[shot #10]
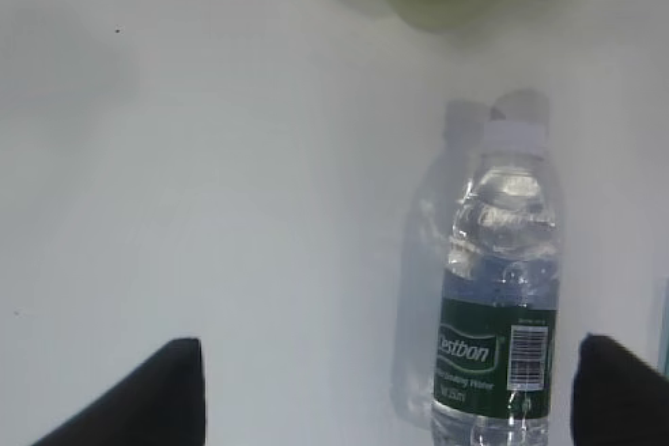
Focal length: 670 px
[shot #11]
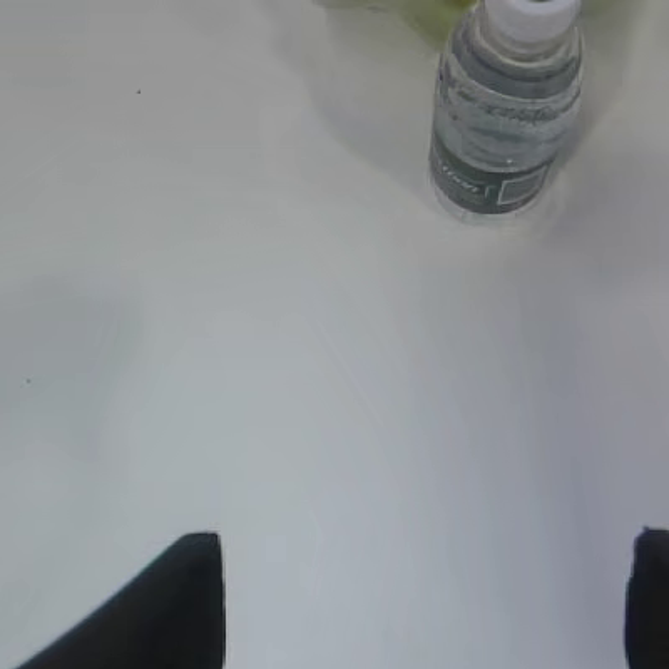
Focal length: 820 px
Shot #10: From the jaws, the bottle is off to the right as seen in the photo.
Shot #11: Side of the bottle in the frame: right.
